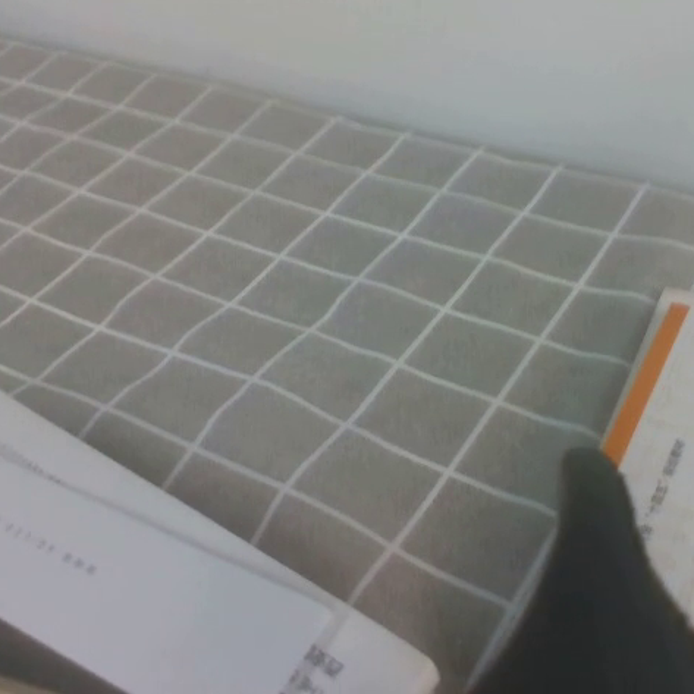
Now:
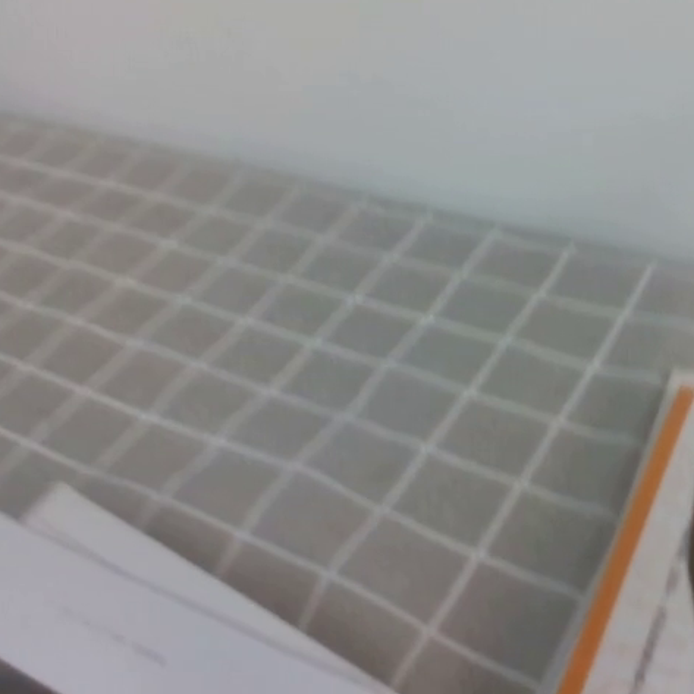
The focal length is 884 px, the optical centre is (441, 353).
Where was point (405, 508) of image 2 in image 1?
[371, 424]
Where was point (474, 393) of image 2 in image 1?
[451, 311]
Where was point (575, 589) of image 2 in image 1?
[551, 508]
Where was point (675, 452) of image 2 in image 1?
[664, 368]
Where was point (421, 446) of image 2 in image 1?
[391, 363]
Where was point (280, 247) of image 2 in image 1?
[250, 161]
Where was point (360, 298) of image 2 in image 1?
[332, 214]
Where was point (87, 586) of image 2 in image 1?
[16, 489]
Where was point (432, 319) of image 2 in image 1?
[408, 236]
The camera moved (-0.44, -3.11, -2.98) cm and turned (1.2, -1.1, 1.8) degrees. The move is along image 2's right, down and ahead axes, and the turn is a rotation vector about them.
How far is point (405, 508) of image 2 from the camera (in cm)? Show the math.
Match in image 1: (371, 424)
Lens distortion: small
Corrected for the turn = (371, 424) rotated by (-1.2, 1.1, -1.8) degrees = (390, 444)
Disparity in y = 444 − 508 = -64 px
Pixels from centre = 444 − 353 = 91 px
Depth = (focal length × move down − pixels from centre × move ahead) / disparity = (884 × (-3.11) − 91 × (-2.98)) / (-64) = (-2749.24 − (-271.18)) / (-64) = -2478.06 / (-64) = 38.7 cm
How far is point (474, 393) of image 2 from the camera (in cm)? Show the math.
Match in image 1: (451, 311)
Lens distortion: small
Corrected for the turn = (451, 311) rotated by (-1.2, 1.1, -1.8) degrees = (467, 329)
Disparity in y = 329 − 393 = -64 px
Pixels from centre = 329 − 353 = -24 px
Depth = (focal length × move down − pixels from centre × move ahead) / disparity = (884 × (-3.11) − (-24) × (-2.98)) / (-64) = (-2749.24 − 71.52) / (-64) = -2820.76 / (-64) = 44.1 cm
